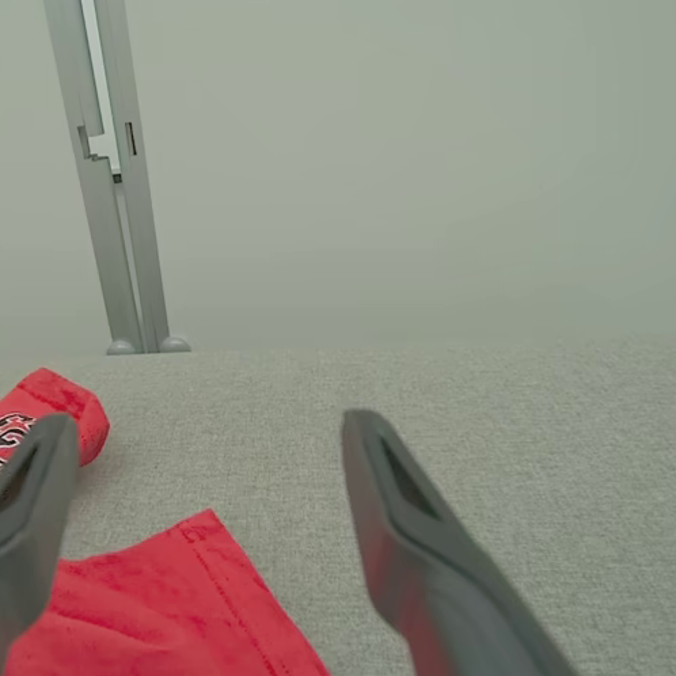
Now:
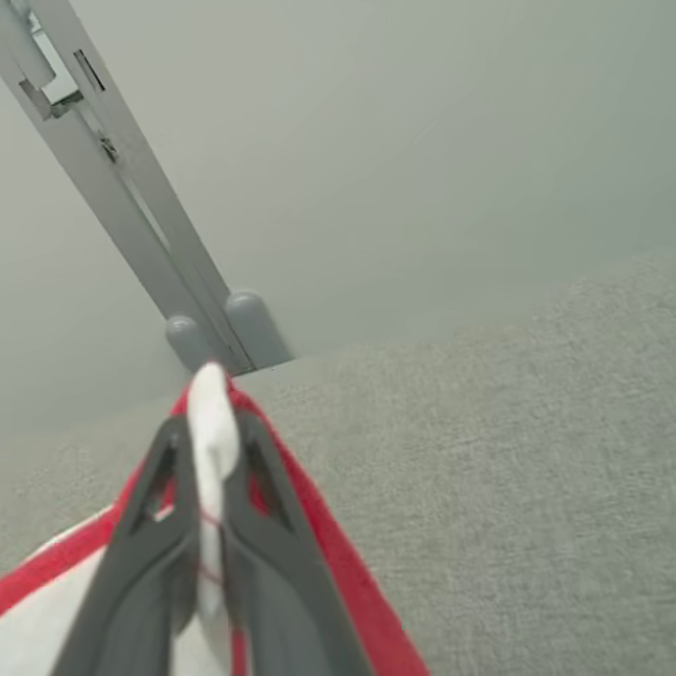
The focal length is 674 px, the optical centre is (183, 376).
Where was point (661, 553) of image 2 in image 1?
[417, 427]
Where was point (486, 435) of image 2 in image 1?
[340, 380]
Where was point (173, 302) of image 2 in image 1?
[122, 327]
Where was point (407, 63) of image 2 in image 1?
[341, 211]
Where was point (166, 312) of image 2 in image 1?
[113, 335]
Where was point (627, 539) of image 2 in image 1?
[402, 421]
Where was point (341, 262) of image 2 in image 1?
[256, 337]
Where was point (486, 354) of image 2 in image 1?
[349, 353]
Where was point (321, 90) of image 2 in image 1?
[280, 208]
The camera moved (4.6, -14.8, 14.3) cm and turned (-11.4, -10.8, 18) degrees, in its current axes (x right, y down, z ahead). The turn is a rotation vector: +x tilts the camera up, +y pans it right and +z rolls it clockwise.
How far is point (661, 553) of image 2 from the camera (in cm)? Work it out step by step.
Same point in image 1: (417, 427)
Lens distortion: too large to triangulate
Depth by eye ≈ 19.8 cm
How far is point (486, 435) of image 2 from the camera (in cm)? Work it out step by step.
Same point in image 1: (340, 380)
Lens distortion: small
With the camera's turn undone = (340, 380) rotated by (11.4, 10.8, -18) degrees = (457, 167)
Parallax in y = 167 - 435 = -268 px
Pixels from centre = 167 - 376 = -209 px
Depth = (focal length × move down - pixels from centre × move ahead) / parallax = (674 × (-14.8) - (-209) × 14.3) / (-268) = (-9975.2 - (-2988.7)) / (-268) = -6986.5 / (-268) = 26.1 cm
